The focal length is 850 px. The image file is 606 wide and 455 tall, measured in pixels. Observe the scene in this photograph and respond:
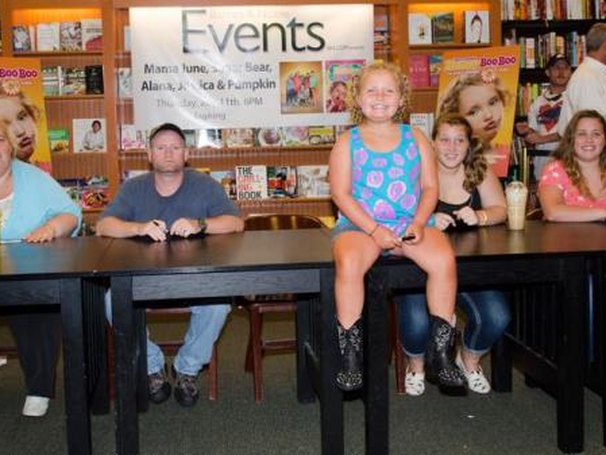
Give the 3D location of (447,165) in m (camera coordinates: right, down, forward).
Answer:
(0.58, -0.25, 3.47)

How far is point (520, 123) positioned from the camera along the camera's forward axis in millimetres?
6689

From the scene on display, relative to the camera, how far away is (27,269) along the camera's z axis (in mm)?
2582

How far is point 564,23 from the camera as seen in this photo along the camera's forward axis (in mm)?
6789

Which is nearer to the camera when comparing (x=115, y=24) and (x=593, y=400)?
(x=593, y=400)

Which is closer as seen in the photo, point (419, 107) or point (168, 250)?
point (168, 250)

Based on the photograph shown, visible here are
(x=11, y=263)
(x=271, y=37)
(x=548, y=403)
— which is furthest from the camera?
(x=271, y=37)

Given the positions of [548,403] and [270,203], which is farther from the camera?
[270,203]

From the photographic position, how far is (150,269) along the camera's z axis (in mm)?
2578

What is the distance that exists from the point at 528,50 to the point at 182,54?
2795 millimetres

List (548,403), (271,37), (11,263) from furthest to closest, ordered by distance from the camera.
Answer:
(271,37) > (548,403) > (11,263)

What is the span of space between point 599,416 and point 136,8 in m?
3.95

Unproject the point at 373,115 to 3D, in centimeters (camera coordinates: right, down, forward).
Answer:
(23, -37, 282)

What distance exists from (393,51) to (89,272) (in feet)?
12.9

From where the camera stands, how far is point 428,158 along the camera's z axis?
2.89 meters

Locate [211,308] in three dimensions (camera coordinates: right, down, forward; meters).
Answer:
(-0.37, 0.33, 3.42)

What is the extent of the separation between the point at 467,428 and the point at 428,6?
12.3 feet

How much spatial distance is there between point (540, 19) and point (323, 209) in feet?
7.65

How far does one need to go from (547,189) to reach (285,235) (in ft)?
3.58

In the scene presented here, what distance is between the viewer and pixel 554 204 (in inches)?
136

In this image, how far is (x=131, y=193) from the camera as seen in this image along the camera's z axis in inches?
140

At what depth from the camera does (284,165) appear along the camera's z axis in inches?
239

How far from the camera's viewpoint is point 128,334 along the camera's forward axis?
266cm
